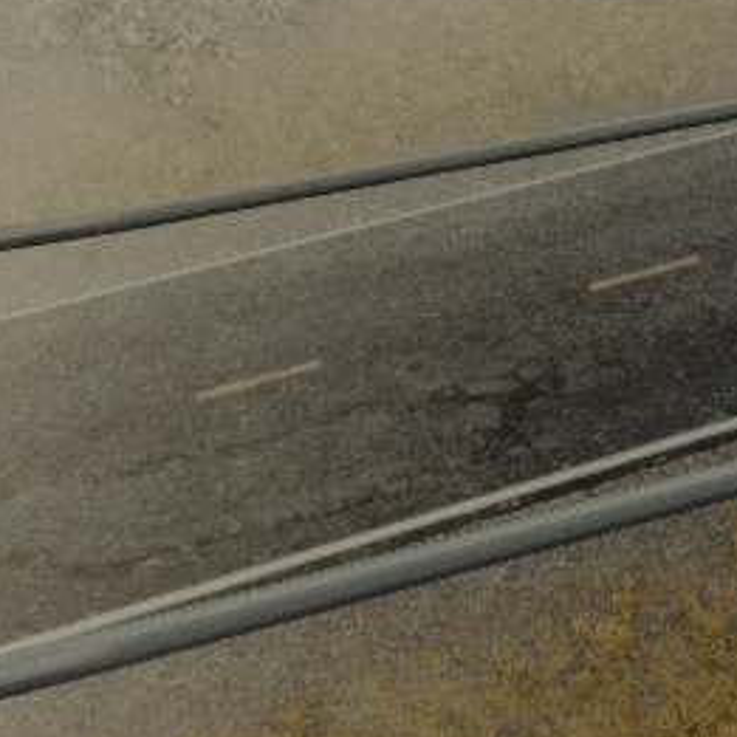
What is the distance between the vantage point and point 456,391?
52.3 ft

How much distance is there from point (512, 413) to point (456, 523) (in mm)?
2109

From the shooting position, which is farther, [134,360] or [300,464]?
[134,360]

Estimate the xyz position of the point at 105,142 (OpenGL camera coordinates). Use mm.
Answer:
(-6462, 5793, -23602)

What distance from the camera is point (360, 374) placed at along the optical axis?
54.6ft

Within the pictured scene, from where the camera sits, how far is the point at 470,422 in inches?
610

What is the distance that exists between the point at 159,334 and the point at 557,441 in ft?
26.5

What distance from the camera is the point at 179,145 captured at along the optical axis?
2291cm

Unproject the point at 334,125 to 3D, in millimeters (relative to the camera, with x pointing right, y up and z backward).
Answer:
(-828, 6171, -22649)

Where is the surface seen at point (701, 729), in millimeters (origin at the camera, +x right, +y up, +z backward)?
(4307, -4574, -11828)

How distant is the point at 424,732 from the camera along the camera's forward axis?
12281 mm

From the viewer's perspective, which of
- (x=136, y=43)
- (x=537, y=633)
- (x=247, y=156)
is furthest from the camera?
(x=247, y=156)

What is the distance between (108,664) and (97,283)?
63.3ft

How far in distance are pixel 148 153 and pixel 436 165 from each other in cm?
2141

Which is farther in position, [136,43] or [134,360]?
[136,43]

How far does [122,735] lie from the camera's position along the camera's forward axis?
13.9m

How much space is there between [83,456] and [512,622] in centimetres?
791

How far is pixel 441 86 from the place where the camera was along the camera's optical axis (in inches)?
887

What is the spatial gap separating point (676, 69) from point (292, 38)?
10.7 meters

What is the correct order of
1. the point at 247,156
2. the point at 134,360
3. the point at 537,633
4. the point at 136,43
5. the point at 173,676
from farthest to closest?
1. the point at 247,156
2. the point at 136,43
3. the point at 134,360
4. the point at 173,676
5. the point at 537,633

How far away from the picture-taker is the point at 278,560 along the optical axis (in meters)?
14.8

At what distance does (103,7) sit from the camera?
62.6 ft

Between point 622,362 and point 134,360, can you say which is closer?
point 622,362
